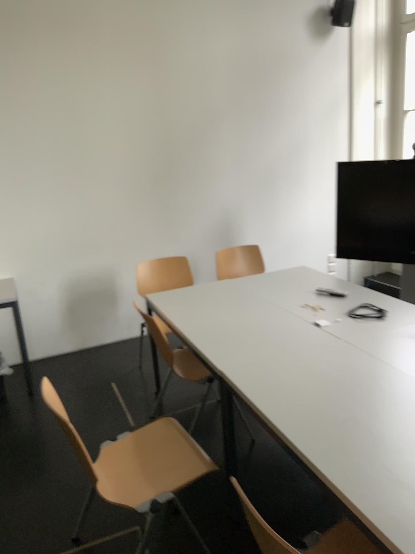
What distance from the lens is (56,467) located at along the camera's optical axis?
2.50 meters

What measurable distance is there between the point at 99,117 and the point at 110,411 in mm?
2243

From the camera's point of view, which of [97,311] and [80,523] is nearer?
[80,523]

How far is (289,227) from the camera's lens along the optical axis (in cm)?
466

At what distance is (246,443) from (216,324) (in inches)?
28.7

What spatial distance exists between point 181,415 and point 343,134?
3.28 metres

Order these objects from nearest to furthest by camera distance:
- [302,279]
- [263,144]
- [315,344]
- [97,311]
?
[315,344] < [302,279] < [97,311] < [263,144]

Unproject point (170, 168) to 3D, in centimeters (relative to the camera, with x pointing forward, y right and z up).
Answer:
(403, -31, 88)

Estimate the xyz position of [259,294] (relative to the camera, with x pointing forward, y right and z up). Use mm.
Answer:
(2812, 319, -141)

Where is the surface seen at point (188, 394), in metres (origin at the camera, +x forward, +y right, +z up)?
(3.14, -0.13, -0.83)

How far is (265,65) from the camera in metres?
4.18

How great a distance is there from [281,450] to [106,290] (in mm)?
2154

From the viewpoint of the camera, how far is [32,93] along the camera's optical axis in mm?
3457

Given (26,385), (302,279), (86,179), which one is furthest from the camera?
(86,179)

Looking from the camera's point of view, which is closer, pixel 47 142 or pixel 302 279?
pixel 302 279

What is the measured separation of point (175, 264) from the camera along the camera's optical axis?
351 centimetres

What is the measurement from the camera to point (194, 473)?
172 cm

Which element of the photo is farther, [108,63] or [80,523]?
[108,63]

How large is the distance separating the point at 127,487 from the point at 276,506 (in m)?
0.75

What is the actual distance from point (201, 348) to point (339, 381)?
650 millimetres

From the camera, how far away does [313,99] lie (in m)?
4.46

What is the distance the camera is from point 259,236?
4543 mm

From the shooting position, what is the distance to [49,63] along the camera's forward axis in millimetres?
3463
